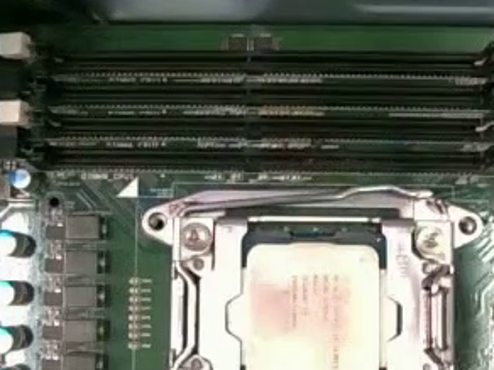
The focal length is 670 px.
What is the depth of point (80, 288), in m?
0.197
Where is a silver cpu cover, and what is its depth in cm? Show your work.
Position in the image: (313, 294)
Opposite edges: (171, 316), (452, 316)
Size in pixels = 452 - 171 = 281 px
True size ~ 8.2 cm
Distance from the camera = focal length * true size / size in pixels = 670 * 8.2 / 281 = 19.6 cm
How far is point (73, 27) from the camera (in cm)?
21.0
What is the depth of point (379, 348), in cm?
19.4
